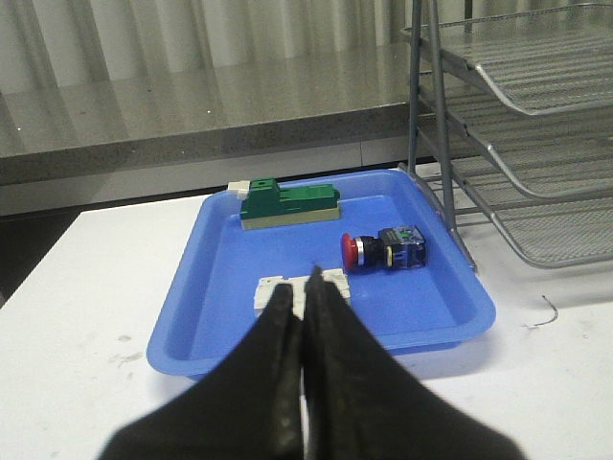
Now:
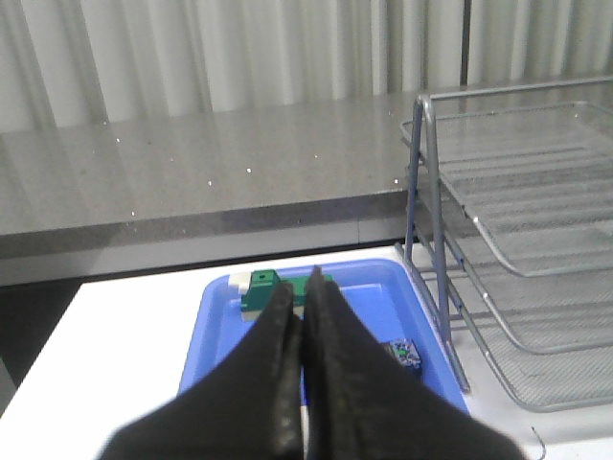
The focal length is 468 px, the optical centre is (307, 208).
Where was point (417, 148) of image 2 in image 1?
[417, 34]
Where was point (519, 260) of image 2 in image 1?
[526, 107]
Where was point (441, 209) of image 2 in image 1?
[443, 83]
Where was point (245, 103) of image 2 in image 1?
[246, 57]
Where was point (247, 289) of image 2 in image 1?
[246, 194]
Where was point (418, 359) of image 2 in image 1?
[421, 240]
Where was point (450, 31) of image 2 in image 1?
out of view
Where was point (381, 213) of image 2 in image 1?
[384, 129]
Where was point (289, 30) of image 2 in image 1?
out of view
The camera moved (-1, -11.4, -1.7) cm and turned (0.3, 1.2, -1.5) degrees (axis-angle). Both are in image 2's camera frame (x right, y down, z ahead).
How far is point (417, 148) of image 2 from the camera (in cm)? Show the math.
Same point in image 1: (417, 34)
Lens distortion: small
Without the rotation = (417, 34) rotated by (-0.3, -1.2, 1.5) degrees = (411, 40)
Parallax in y = 40 − 148 = -108 px
Pixels from centre = 40 − 208 = -168 px
Depth = (focal length × move down − pixels from centre × move ahead) / parallax = (468 × (-11.4) − (-168) × (-1.7)) / (-108) = (-5335.2 − 285.6) / (-108) = -5620.8 / (-108) = 52.0 cm
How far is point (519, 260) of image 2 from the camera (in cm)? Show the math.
Same point in image 1: (526, 107)
Lens distortion: small
Without the rotation = (526, 107) rotated by (-0.3, -1.2, 1.5) degrees = (516, 116)
Parallax in y = 116 − 260 = -144 px
Pixels from centre = 116 − 208 = -92 px
Depth = (focal length × move down − pixels from centre × move ahead) / parallax = (468 × (-11.4) − (-92) × (-1.7)) / (-144) = (-5335.2 − 156.4) / (-144) = -5491.6 / (-144) = 38.1 cm
